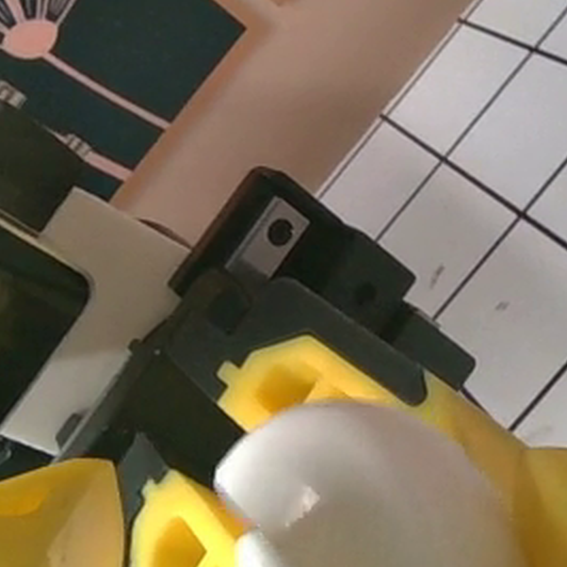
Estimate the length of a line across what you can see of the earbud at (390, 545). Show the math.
True size ≈ 2.7 cm
Edge pixels: (239, 545), (516, 545)
Size in pixels = 516 - 239 = 277 px
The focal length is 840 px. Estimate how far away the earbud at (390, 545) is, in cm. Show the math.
Distance = focal length · true size / size in pixels = 840 · 2.7 / 277 = 8.2 cm
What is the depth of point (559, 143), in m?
0.53
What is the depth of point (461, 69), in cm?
64.9
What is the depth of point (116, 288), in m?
0.17
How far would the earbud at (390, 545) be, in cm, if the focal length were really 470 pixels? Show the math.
Distance = focal length · true size / size in pixels = 470 · 2.7 / 277 = 4.6 cm
